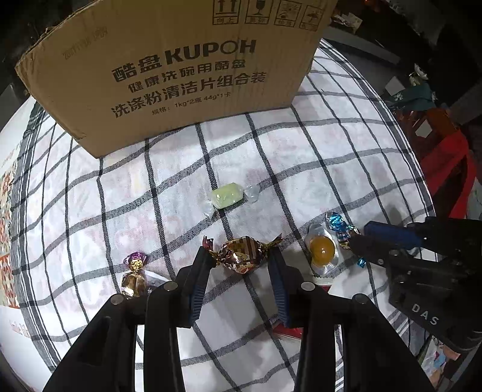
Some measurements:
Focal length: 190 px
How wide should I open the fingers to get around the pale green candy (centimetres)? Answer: 1.7 cm
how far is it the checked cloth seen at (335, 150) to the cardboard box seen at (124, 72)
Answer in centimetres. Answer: 21.8 cm
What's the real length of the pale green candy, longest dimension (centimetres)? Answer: 2.9 cm
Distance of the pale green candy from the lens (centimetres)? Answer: 15.3 cm
